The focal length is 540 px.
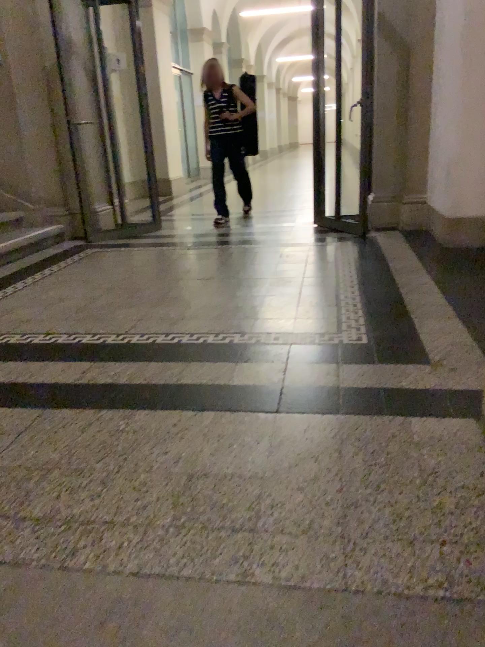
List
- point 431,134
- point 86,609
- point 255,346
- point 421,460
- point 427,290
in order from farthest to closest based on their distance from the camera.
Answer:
point 431,134 > point 427,290 > point 255,346 > point 421,460 > point 86,609

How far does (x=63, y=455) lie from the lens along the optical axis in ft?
5.12

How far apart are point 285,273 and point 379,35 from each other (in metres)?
2.32

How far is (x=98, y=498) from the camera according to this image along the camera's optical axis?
136cm

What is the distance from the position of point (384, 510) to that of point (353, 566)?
196mm

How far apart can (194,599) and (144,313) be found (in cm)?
192

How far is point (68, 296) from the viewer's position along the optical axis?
3.30 meters

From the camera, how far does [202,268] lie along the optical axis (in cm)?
373

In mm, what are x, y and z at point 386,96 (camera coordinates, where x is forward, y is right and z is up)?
(4508, 1214, 1844)

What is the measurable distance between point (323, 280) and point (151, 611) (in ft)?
7.86

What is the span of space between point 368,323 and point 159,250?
95.6 inches

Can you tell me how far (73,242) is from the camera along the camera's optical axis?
4.96 m

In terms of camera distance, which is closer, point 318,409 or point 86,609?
point 86,609

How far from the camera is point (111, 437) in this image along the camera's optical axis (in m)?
1.64

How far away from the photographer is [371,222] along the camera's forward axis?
4.77 m

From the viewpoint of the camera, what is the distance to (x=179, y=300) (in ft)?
9.88

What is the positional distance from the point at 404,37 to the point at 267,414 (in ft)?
12.6

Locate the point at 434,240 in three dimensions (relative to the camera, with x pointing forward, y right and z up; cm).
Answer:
(406, 146, 57)

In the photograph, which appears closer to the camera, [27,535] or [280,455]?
[27,535]

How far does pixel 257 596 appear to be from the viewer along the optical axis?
1.04 meters

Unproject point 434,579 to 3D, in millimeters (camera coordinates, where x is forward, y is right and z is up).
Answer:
(1057, 379, -515)

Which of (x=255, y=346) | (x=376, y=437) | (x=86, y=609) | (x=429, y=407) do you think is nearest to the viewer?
(x=86, y=609)
